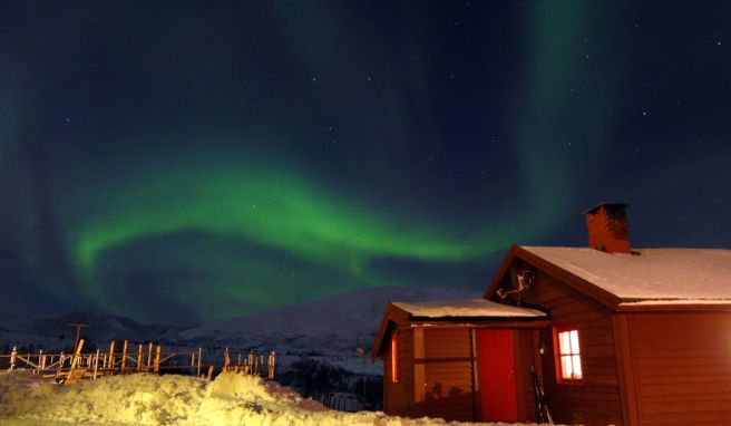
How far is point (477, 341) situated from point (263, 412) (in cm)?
776

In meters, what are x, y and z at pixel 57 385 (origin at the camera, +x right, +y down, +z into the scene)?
(-7.80, 4.36, 13.21)

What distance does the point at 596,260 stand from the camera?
14938 millimetres

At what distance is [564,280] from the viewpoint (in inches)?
527

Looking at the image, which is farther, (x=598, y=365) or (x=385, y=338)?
(x=385, y=338)

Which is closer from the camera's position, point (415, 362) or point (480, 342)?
point (415, 362)

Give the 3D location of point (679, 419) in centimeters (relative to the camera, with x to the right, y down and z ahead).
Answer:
(673, 443, 1119)

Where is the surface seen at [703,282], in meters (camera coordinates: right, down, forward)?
(8.40, 1.73, 12.96)

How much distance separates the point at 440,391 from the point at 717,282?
752 centimetres

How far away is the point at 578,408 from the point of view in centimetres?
1280

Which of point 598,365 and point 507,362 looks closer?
point 598,365

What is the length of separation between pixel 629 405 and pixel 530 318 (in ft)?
11.6

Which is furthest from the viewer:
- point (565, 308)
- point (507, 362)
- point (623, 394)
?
point (507, 362)

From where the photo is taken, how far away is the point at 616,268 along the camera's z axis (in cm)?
1413

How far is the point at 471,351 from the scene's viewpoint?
14.4 metres

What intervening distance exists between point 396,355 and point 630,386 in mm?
7256

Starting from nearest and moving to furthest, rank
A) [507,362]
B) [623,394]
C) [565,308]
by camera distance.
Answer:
[623,394] < [565,308] < [507,362]

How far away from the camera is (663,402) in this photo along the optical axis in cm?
1121

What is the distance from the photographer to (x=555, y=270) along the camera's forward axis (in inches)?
543

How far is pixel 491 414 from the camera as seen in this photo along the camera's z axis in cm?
1585

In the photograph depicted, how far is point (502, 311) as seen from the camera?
14.3 metres

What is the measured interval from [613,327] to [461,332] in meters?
4.47

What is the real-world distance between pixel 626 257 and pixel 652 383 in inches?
210
